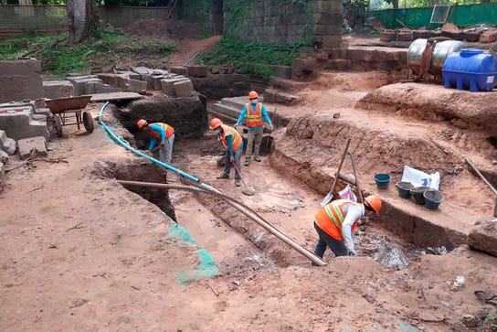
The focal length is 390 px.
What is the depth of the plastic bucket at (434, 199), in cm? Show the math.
Endpoints: (423, 199), (444, 199)
Actual size ≈ 30.9 cm
Size in pixels = 444 − 423 = 21 px
Depth = focal length × actual size / size in pixels = 390 × 30.9 / 21 = 573.9 cm
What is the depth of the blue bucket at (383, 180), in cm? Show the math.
Endpoints: (374, 178), (391, 178)
Actual size ≈ 28.9 cm
Size in pixels = 391 − 374 = 17 px
Depth = focal length × actual size / size in pixels = 390 × 28.9 / 17 = 663.0 cm
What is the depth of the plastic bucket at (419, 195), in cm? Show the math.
Endpoints: (411, 189), (428, 189)
Actual size ≈ 27.9 cm
Size in pixels = 428 − 411 = 17 px
Depth = focal length × actual size / size in pixels = 390 × 27.9 / 17 = 640.1 cm
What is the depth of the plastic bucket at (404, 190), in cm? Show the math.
Endpoints: (395, 186), (413, 186)
Actual size ≈ 28.3 cm
Size in pixels = 413 − 395 = 18 px
Depth = focal length × actual size / size in pixels = 390 × 28.3 / 18 = 613.2 cm
